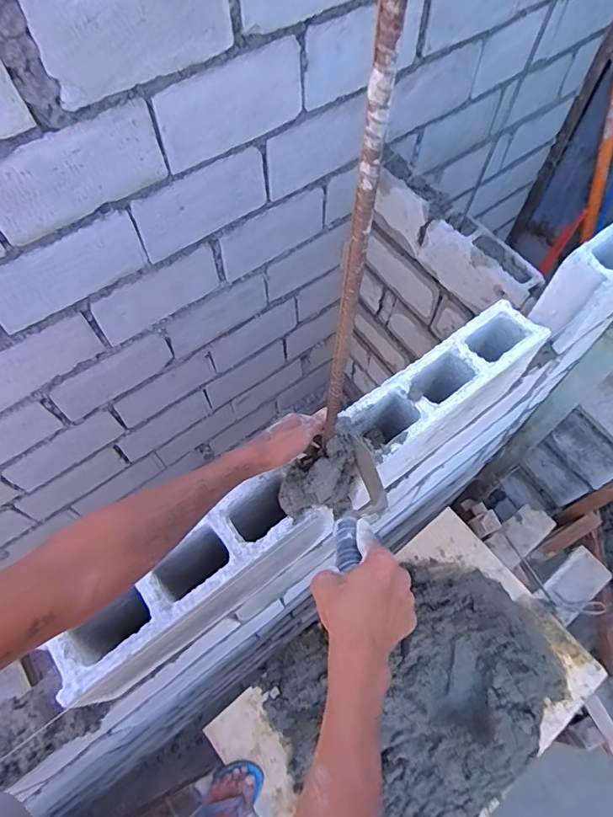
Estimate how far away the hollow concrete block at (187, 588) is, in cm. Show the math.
Edge pixels: (71, 707), (309, 513)
True size ≈ 42.7 cm
Size in pixels = √((309 - 71)² + (707 - 513)²) = 307 px
Focal length ≈ 490 px
Distance from the camera = focal length × true size / size in pixels = 490 × 42.7 / 307 = 68.2 cm
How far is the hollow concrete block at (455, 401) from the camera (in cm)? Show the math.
Edge pixels: (377, 454), (549, 331)
True size ≈ 34.2 cm
Size in pixels = √((549 - 377)² + (454 - 331)²) = 211 px
Distance from the camera = focal length × true size / size in pixels = 490 × 34.2 / 211 = 79.4 cm
